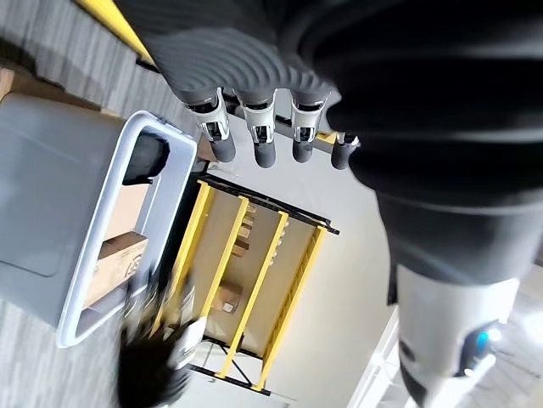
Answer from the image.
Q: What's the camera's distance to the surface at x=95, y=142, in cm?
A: 46.2
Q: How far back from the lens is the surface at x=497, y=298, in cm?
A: 5.7
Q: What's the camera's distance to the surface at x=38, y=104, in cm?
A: 47.5
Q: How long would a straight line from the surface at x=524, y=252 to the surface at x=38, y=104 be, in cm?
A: 67.1
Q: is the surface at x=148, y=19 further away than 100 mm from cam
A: No
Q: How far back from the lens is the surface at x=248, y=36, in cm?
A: 6.9
